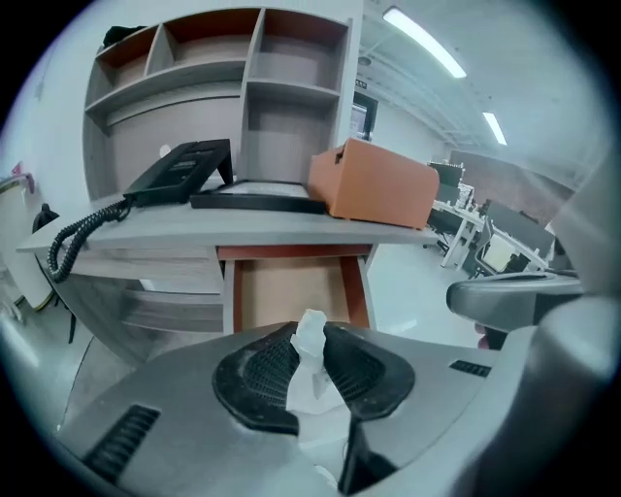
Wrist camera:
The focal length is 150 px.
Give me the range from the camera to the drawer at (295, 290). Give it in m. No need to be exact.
Roughly 0.22 metres
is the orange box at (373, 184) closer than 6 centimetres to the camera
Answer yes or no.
No
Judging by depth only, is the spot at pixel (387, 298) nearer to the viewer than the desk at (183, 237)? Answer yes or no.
No
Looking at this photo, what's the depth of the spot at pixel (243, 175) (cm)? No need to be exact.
Roughly 39 centimetres
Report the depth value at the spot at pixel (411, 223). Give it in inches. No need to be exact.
Roughly 6 inches
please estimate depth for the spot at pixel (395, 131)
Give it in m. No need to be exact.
Roughly 2.56 metres
